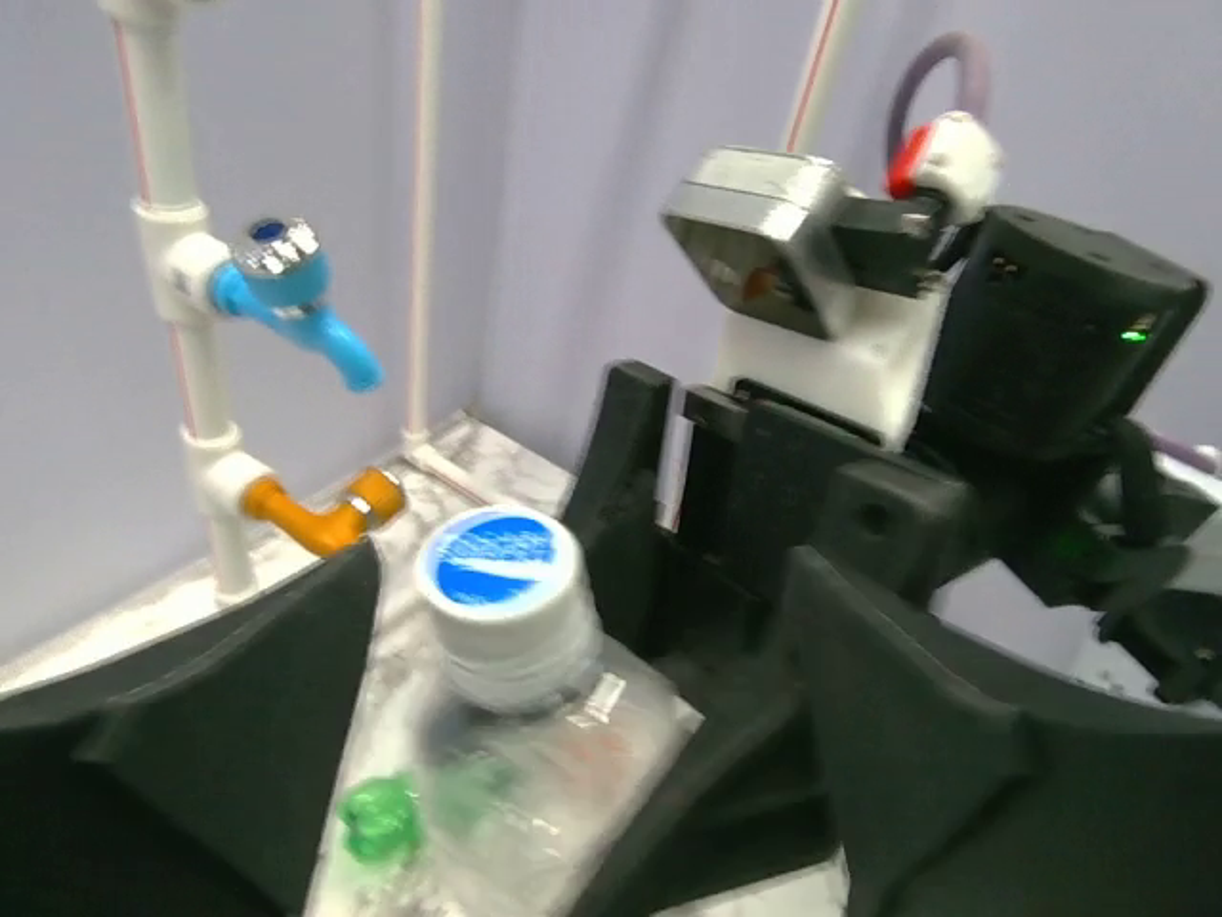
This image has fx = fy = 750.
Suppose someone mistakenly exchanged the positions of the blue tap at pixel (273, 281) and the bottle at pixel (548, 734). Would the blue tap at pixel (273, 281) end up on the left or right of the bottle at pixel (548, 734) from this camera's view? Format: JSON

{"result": "right"}

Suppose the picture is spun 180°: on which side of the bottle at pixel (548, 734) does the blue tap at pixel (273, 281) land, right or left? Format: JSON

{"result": "right"}

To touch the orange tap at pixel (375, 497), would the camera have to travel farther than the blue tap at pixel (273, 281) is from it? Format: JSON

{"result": "yes"}

